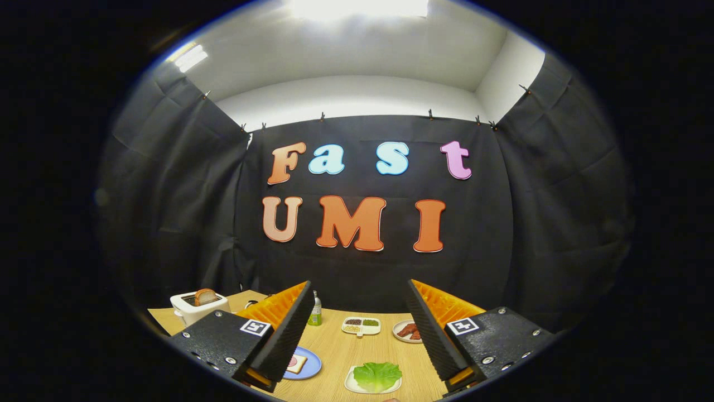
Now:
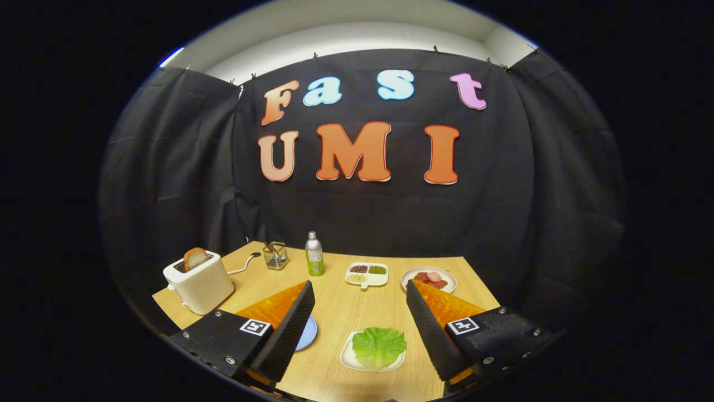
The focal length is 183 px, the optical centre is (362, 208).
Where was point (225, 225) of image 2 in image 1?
[221, 270]
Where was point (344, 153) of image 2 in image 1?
[343, 225]
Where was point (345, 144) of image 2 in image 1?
[344, 216]
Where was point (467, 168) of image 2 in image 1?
[451, 235]
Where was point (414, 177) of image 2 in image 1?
[404, 247]
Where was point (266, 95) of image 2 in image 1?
[275, 152]
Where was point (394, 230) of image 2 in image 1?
[385, 292]
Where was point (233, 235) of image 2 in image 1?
[228, 280]
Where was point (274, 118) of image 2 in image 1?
[280, 179]
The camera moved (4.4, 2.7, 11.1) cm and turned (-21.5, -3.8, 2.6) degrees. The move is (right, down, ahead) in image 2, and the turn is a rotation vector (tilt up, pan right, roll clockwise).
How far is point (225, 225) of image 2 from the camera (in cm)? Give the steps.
In image 1: (221, 270)
Lens distortion: too large to triangulate
Estimated depth: about 101.1 cm
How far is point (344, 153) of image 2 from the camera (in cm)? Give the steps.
In image 1: (343, 225)
Lens distortion: too large to triangulate
Estimated depth: about 83.8 cm
